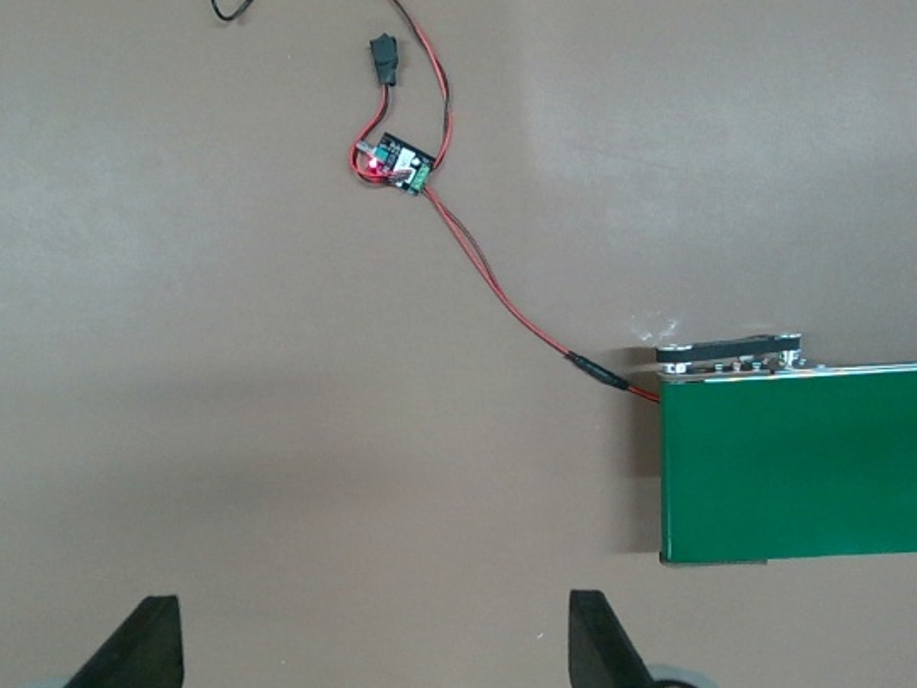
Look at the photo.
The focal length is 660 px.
Input: What is the fingertip distance to the small circuit board located at (399, 156)?
(A) 44.6cm
(B) 71.9cm
(C) 116.0cm
Output: A
